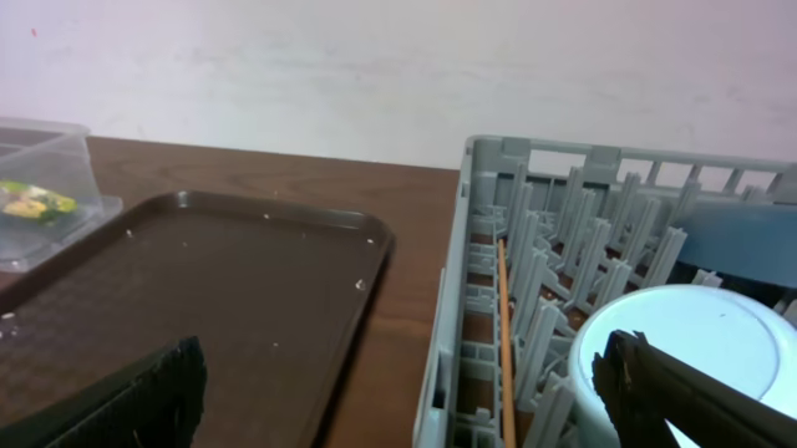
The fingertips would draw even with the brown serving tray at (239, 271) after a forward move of 0.262 m.
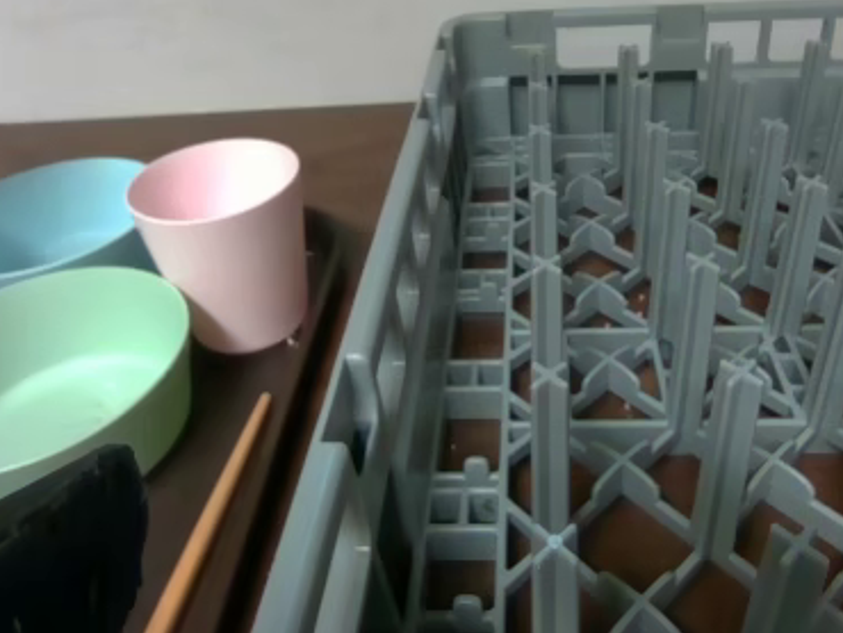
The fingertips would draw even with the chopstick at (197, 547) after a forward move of 0.119 m.
